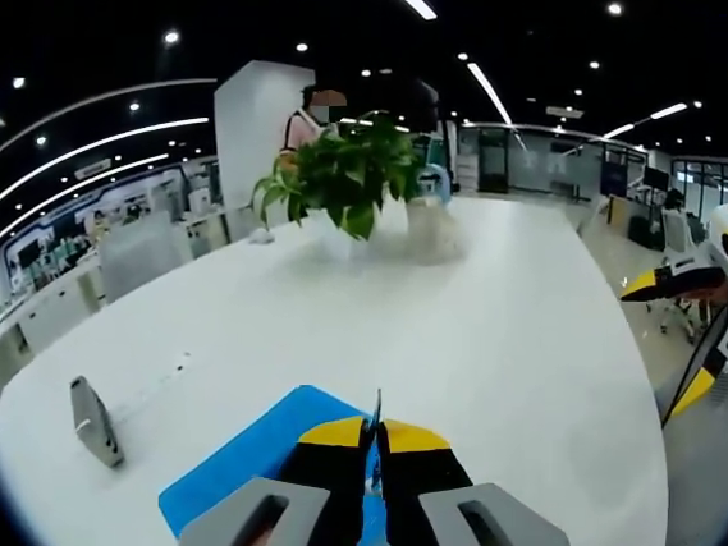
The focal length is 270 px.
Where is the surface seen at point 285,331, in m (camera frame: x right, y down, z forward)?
(-0.117, 0.087, 0.382)

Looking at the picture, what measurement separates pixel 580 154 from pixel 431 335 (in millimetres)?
6113

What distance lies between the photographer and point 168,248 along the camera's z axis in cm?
114.5

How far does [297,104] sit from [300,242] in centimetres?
309.1

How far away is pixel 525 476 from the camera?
0.461 ft

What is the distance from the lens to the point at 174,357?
329mm

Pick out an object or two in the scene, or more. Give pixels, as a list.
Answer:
- tweezers (376, 408)

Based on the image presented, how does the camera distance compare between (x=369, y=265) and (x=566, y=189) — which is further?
(x=566, y=189)

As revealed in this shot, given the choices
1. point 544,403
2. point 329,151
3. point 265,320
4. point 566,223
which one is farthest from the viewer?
point 566,223

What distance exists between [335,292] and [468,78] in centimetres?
469.9

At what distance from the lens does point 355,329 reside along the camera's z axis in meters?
0.372

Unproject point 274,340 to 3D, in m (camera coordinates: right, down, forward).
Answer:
(-0.129, 0.096, 0.363)

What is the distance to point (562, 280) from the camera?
1.430ft

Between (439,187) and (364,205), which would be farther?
(439,187)

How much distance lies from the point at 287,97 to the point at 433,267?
3417mm

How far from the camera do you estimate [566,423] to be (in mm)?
173

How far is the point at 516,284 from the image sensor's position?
1.449 feet

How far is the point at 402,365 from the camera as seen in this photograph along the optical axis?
29.5cm
